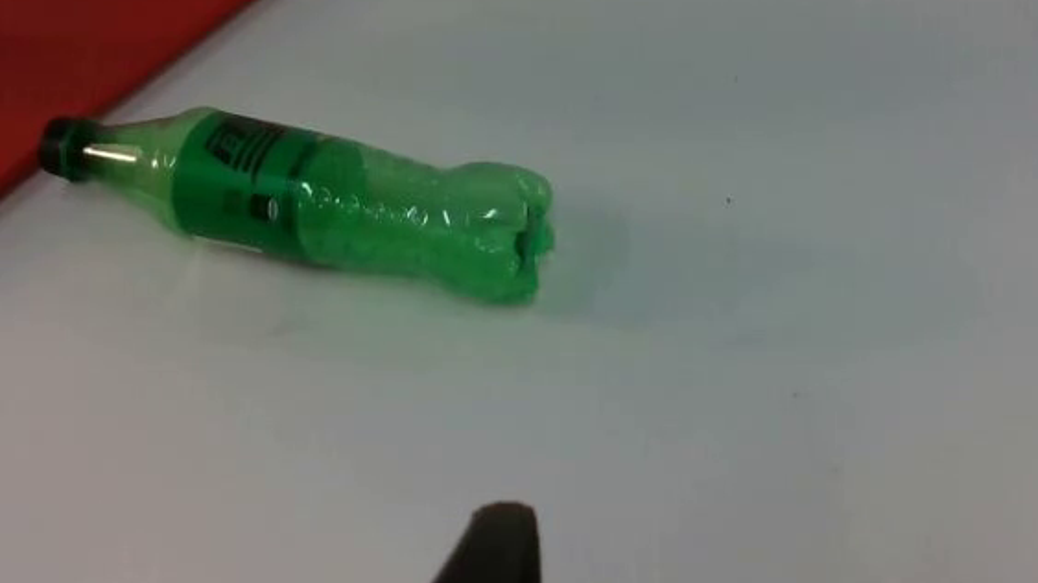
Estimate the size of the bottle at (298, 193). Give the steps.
Physical size: about 23.8 cm
Edge pixels: (40, 141), (552, 244)
Apparent size = sqrt((552 - 40)^2 + (244 - 141)^2) = 522 px
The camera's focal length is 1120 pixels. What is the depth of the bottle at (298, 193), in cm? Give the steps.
Depth = focal length * physical size / apparent size = 1120 * 23.8 / 522 = 51.1 cm
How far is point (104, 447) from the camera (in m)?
0.454
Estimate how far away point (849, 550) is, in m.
0.411
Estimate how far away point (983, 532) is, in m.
0.414
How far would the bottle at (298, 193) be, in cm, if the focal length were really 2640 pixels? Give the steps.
Depth = focal length * physical size / apparent size = 2640 * 23.8 / 522 = 120.4 cm
